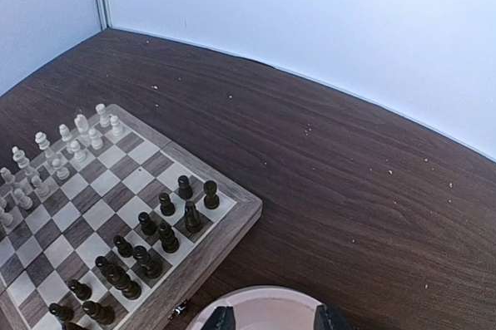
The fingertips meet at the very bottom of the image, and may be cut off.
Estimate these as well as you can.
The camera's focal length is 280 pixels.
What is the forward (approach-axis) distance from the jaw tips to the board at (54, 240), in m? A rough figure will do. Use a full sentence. Projected onto the approach axis, the distance from the fingertips to the board at (54, 240) comes to 0.12 m.
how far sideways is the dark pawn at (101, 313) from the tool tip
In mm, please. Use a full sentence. Taken left-right from the claw, the dark pawn at (101, 313) is located 141 mm left.
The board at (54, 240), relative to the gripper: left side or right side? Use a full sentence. The lateral correction needed for the board at (54, 240) is to the left.
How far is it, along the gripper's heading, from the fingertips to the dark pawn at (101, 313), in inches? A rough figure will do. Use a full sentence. The gripper's remaining advance to be level with the dark pawn at (101, 313) is 2 in.
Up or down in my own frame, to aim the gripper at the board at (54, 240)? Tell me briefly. It's down in the gripper's frame.
